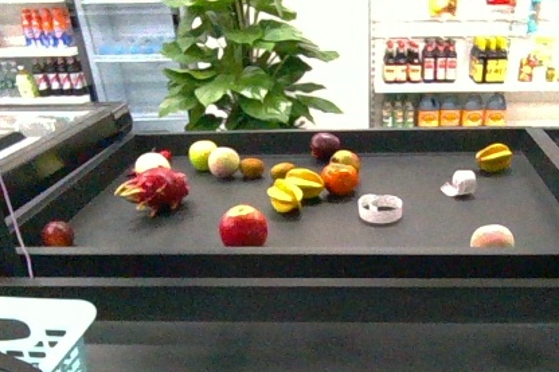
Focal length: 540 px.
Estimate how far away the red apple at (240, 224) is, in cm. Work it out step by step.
Physical size ≈ 9.0 cm
Endpoints: (219, 224), (266, 224)
Size in the image = 266 - 219 = 47 px
Distance = focal length × physical size / size in the image = 540 × 9.0 / 47 = 103.4 cm
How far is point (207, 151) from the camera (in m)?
1.414
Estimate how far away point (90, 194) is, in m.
1.272
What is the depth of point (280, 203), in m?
1.189
